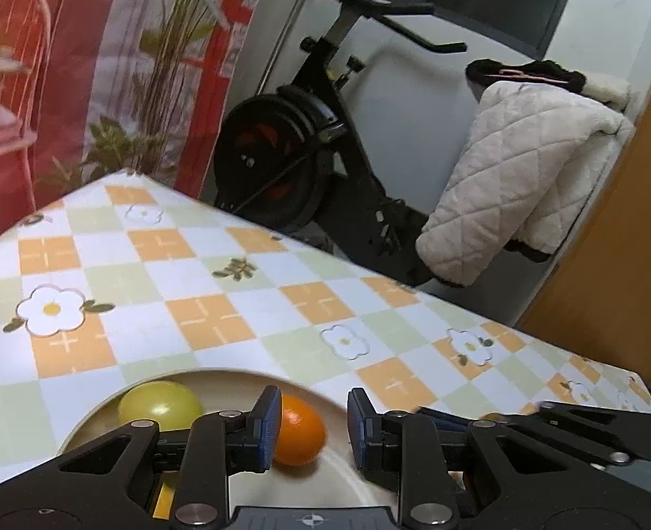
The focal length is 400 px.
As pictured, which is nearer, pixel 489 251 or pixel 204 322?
pixel 204 322

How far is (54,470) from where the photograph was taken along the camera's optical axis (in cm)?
6.0

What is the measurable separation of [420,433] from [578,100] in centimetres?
87.0

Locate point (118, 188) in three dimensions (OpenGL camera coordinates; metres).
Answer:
(-0.242, 0.095, -0.421)

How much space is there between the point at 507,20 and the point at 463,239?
916 millimetres

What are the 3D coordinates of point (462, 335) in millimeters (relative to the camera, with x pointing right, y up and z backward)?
(152, -76, -420)

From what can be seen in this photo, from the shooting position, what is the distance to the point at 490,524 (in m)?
0.051

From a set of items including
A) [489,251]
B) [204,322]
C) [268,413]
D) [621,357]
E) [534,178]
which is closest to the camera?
[268,413]

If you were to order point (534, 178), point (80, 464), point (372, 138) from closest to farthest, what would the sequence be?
1. point (80, 464)
2. point (534, 178)
3. point (372, 138)

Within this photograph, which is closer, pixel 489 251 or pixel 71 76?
pixel 71 76

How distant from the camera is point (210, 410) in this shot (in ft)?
0.702

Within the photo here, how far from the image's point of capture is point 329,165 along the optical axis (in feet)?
3.782

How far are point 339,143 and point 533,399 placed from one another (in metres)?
0.921

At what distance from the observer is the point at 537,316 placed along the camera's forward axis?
653 mm

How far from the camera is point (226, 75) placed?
0.914 meters

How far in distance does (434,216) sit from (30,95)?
0.857 meters

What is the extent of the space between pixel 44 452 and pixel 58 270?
6.54 inches

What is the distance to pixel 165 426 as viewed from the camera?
0.161 m

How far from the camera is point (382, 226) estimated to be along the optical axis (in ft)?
3.576

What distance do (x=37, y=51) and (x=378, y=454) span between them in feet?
2.595

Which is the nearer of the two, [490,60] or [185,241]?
[185,241]

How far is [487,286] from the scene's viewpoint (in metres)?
1.115

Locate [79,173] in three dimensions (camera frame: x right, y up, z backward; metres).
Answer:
(-0.523, 0.208, -0.723)
